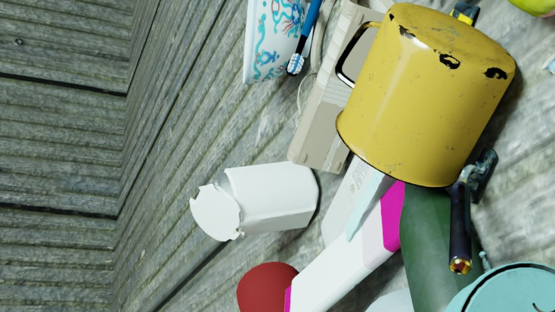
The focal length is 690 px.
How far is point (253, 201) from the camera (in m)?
0.722
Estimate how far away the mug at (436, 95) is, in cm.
49.1
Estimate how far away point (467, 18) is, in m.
0.561
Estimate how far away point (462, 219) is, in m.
0.428
